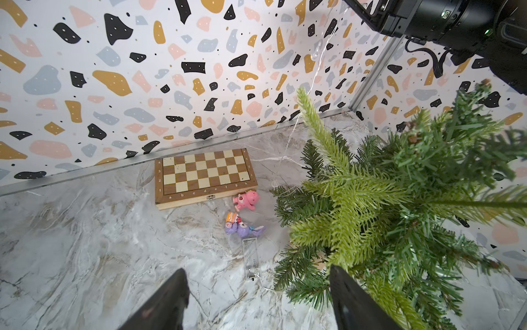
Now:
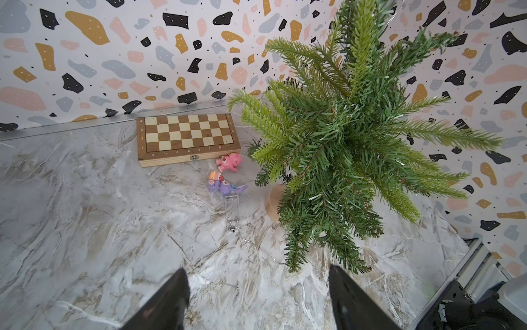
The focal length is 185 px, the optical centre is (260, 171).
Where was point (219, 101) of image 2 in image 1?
[235, 134]
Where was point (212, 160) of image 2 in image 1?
[228, 198]
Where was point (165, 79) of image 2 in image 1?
[182, 119]
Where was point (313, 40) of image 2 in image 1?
[327, 69]
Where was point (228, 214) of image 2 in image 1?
[246, 258]
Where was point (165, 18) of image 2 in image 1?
[183, 66]
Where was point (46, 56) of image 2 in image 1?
[74, 110]
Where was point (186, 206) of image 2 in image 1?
[203, 252]
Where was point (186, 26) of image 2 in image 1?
[203, 71]
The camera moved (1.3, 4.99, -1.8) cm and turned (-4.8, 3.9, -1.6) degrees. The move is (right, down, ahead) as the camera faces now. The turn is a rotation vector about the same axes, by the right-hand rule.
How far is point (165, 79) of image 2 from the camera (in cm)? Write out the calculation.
Same point in image 1: (182, 119)
Lens distortion: small, but non-square pixels can throw off triangulation
Depth by eye ≈ 47.9 cm
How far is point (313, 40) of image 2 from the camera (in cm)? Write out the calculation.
Same point in image 1: (327, 69)
Lens distortion: small, but non-square pixels can throw off triangulation
Depth by eye ≈ 61.8 cm
